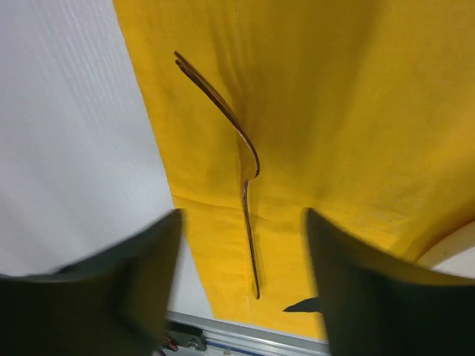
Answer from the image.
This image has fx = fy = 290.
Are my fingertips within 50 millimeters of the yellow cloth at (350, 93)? no
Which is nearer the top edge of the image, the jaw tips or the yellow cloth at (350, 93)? the yellow cloth at (350, 93)
